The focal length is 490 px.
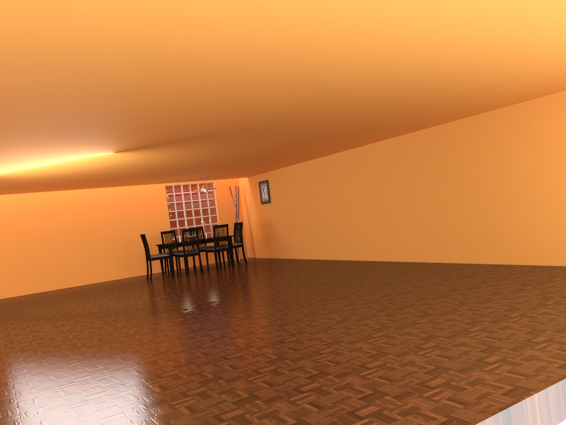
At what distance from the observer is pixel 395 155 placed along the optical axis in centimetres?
672

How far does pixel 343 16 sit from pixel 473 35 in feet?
3.06

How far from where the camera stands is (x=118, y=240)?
9.34 meters

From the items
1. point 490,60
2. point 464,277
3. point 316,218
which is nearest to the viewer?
point 490,60

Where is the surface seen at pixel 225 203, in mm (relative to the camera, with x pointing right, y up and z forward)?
(-1233, 197, 10567)

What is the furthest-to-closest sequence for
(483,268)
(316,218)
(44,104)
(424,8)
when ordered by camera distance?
(316,218)
(483,268)
(44,104)
(424,8)

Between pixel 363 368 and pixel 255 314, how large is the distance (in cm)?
192

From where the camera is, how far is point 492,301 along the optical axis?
3.76m

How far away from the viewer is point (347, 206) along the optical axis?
7703 mm

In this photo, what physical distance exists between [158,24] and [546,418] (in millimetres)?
2316

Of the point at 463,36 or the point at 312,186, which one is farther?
the point at 312,186

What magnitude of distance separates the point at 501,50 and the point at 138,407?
2.96 metres

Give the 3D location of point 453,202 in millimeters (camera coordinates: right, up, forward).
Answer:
(2081, 125, 5983)

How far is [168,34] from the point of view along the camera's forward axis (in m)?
2.20

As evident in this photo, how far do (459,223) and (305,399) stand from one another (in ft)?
14.0

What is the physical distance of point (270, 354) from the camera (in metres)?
3.04

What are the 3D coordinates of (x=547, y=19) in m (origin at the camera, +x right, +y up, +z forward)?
(1.41, 1.03, 2.62)

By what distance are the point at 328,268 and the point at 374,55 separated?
4.52 metres

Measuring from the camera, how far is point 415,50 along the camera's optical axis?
9.42 feet

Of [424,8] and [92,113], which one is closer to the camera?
[424,8]

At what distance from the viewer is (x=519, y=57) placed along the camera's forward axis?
3.32 metres

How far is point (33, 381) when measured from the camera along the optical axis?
3.08 meters
